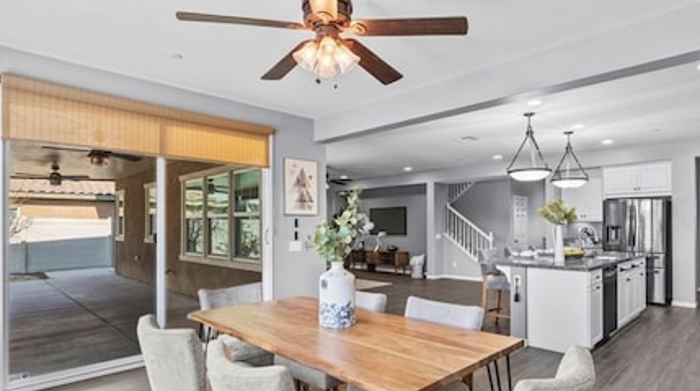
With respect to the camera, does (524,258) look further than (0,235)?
Yes

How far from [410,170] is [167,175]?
6.76 m

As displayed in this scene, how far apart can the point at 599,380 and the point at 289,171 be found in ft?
12.0

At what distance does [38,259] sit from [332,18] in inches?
143

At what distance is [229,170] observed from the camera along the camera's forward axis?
15.9 ft

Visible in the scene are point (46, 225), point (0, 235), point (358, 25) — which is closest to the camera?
point (358, 25)

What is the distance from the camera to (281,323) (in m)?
2.26

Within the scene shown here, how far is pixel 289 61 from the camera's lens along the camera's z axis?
2.43 m

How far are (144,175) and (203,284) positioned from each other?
4.58ft

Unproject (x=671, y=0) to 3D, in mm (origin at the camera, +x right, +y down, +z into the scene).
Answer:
(1893, -1138, 2453)

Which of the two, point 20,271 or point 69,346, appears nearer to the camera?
point 20,271

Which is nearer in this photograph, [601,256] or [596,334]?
[596,334]

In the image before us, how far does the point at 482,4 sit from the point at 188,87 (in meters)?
2.81

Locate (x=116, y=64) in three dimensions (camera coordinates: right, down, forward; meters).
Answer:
(-1.90, -1.06, 3.61)

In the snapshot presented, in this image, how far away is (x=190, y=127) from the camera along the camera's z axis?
163 inches

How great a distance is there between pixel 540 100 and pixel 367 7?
8.31 feet

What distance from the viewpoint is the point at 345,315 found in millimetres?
2148

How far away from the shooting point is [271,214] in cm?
477

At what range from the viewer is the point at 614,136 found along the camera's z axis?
19.9ft

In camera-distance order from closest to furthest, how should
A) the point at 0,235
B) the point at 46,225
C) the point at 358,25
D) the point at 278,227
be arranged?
the point at 358,25 → the point at 0,235 → the point at 46,225 → the point at 278,227

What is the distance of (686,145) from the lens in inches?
253

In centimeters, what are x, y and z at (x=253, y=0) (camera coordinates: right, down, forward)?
(-56, -114, 257)

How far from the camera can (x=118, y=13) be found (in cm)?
278
